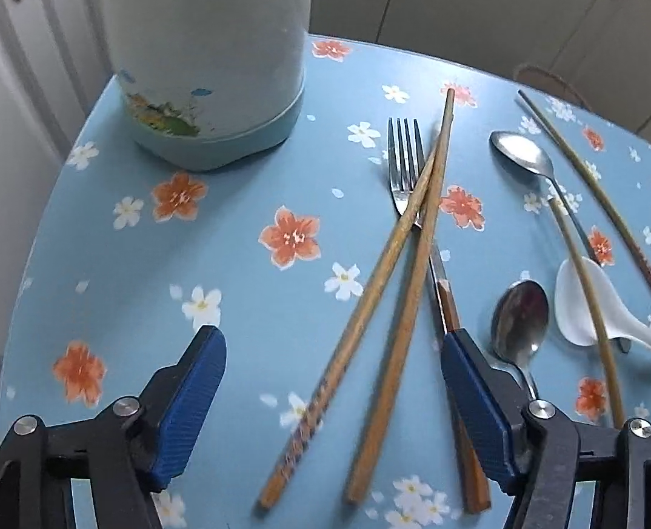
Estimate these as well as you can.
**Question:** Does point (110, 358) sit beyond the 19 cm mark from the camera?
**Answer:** nope

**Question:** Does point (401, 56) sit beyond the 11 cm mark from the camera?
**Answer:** yep

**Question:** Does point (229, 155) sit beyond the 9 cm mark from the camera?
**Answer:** yep

